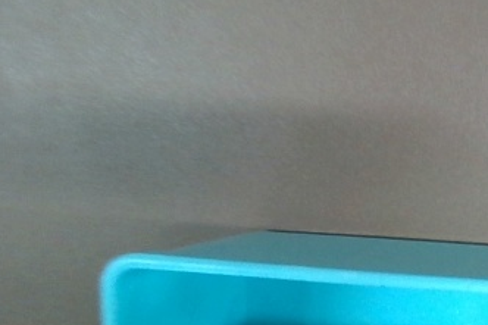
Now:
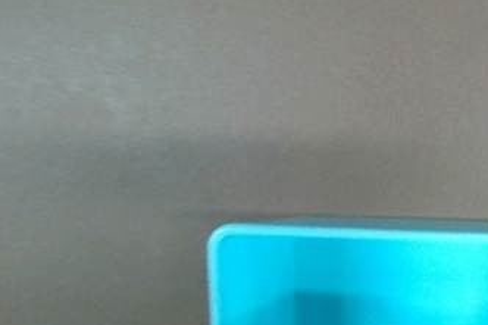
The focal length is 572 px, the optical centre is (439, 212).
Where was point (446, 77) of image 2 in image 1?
[448, 57]
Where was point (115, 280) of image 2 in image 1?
[19, 302]
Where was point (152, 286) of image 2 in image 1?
[66, 311]
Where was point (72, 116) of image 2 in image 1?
out of view
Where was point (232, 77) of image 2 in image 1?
[172, 48]
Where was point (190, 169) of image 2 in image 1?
[116, 166]
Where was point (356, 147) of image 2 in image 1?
[329, 145]
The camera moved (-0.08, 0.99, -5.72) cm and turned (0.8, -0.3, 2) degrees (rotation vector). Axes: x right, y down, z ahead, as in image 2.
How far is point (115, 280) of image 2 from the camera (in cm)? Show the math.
Same point in image 1: (19, 302)
Lens distortion: too large to triangulate
Estimated depth ≈ 26.8 cm
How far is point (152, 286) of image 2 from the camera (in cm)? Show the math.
Same point in image 1: (66, 311)
Lens distortion: small
Corrected for the turn = (66, 311) rotated by (-0.8, 0.3, -2) degrees = (73, 332)
Parallax in x = 73 − 152 = -79 px
Pixels from centre = 73 − 439 = -366 px
Depth = (focal length × move right − pixels from centre × move ahead) ÷ parallax = (572 × (-0.08) − (-366) × (-5.72)) ÷ (-79) = (-45.76 − 2093.52) ÷ (-79) = -2139.28 ÷ (-79) = 27.1 cm
